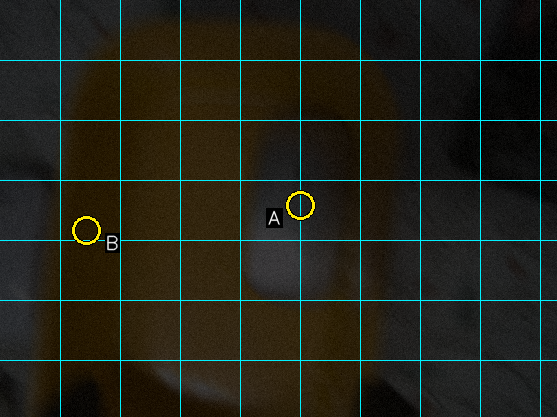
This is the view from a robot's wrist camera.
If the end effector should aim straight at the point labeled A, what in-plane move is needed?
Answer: 0.037m right and 0.000m up
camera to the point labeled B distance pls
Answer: 0.194m
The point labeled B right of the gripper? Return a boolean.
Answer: false
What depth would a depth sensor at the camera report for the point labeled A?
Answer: 0.192m
